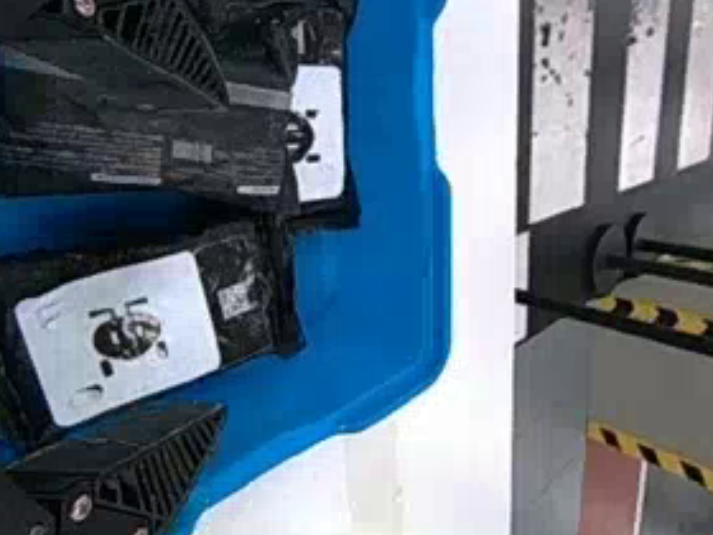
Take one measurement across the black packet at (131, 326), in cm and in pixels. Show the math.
Physical size ≈ 6.4 cm
Edges: (120, 248), (143, 399)
Size in the image = √((143 - 120)² + (399 - 248)²) = 153 px
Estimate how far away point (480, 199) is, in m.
0.441
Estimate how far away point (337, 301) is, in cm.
34.0
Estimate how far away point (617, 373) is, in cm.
250.2
